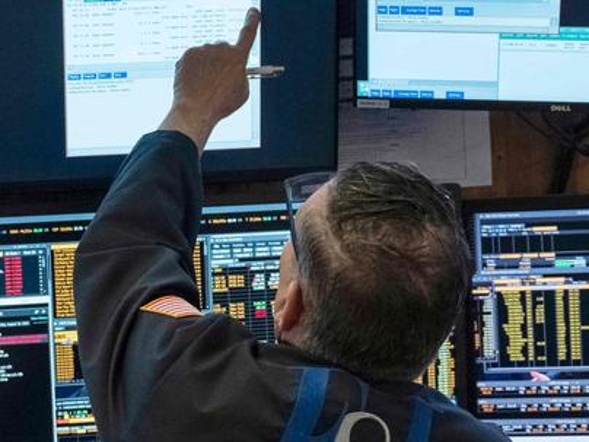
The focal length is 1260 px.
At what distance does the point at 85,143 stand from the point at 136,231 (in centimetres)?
47

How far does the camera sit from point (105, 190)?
1.78 meters

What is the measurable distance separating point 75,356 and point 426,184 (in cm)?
70

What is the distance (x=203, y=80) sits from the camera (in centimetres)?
149

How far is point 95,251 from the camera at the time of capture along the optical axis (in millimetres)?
1310

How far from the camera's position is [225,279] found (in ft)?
5.73

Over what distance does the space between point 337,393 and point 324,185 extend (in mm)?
217

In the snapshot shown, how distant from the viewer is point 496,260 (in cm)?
182

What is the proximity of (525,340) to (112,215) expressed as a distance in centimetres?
75

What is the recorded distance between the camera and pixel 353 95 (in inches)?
71.6

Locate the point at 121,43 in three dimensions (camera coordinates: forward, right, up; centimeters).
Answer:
(172, -24, 24)

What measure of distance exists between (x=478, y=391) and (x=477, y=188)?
311mm

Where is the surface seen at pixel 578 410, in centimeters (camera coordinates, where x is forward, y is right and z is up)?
(182, 41, -27)

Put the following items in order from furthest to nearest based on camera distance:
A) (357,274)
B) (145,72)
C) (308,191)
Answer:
(145,72)
(308,191)
(357,274)

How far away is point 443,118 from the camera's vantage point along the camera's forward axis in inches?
74.8

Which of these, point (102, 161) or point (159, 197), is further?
point (102, 161)

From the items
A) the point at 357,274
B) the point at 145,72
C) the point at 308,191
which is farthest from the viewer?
the point at 145,72

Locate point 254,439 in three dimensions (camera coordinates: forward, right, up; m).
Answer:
(1.12, -0.04, -0.19)

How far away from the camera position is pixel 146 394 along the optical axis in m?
1.18

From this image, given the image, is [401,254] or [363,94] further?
[363,94]

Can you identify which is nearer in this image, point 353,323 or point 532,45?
point 353,323

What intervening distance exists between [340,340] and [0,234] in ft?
2.29

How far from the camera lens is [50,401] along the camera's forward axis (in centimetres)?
173
